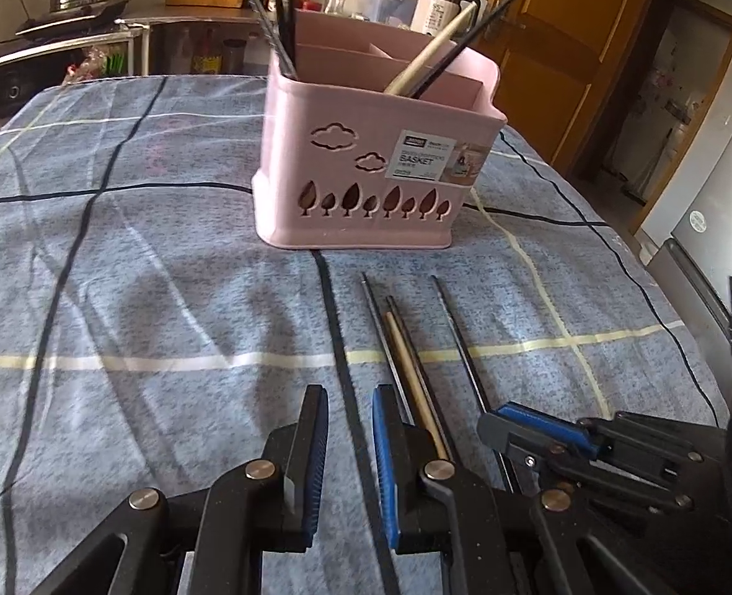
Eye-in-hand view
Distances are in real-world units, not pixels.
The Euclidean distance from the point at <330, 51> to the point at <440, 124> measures 81 mm.
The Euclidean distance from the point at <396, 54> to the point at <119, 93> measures 364 mm.
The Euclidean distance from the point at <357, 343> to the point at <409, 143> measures 120 mm.
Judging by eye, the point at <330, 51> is 196 mm from the camera.
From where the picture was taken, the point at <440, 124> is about 206 mm away.
